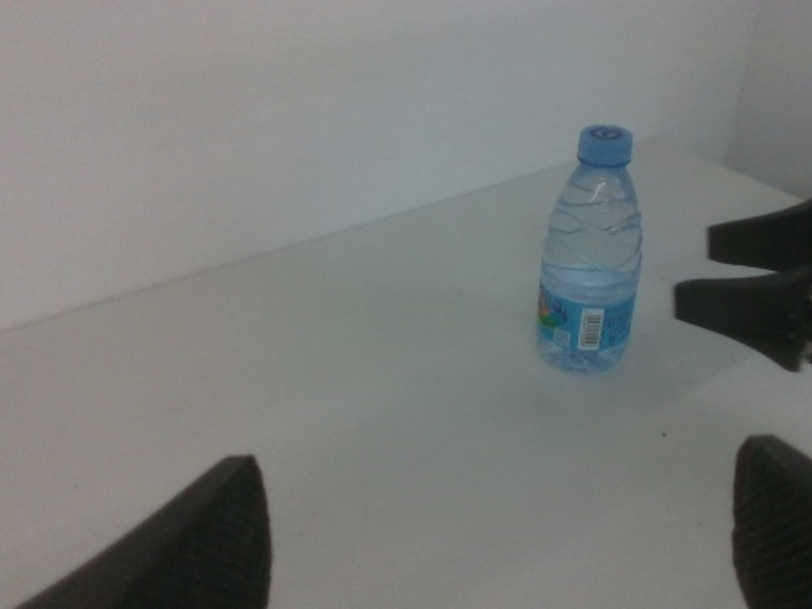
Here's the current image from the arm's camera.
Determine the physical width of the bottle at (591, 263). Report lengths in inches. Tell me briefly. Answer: Side to side, the width of the bottle at (591, 263) is about 2.4 inches.
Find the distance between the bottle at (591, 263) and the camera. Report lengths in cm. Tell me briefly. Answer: The estimated depth of the bottle at (591, 263) from the camera is 48.0 centimetres.
